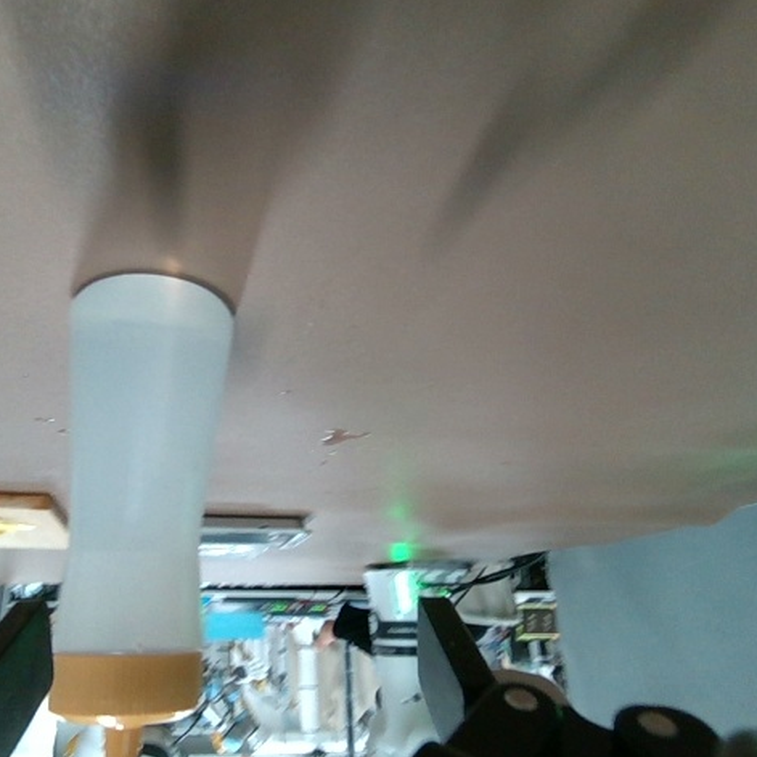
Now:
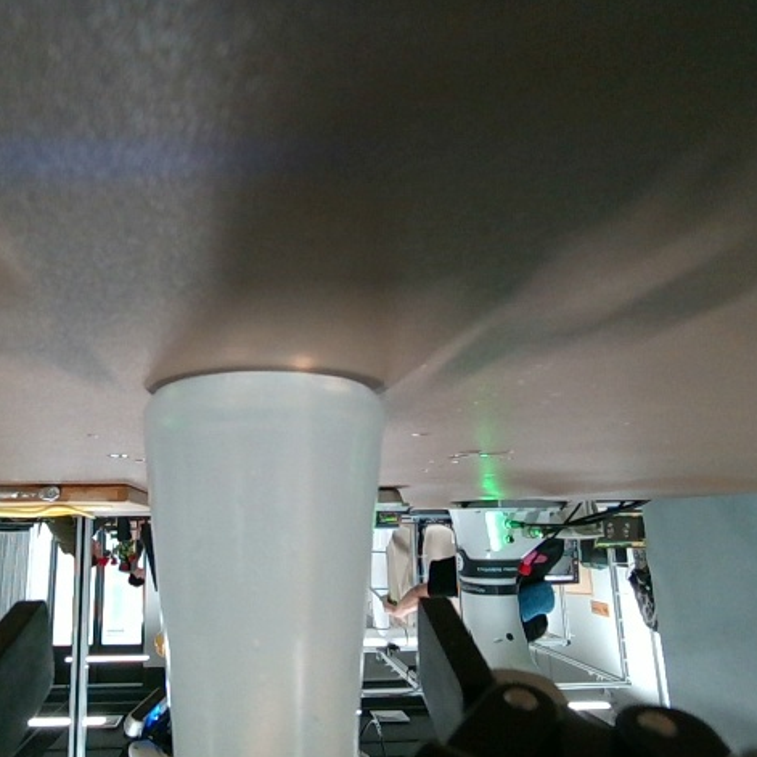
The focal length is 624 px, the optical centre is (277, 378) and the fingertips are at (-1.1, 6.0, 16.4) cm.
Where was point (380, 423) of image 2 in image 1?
[229, 341]
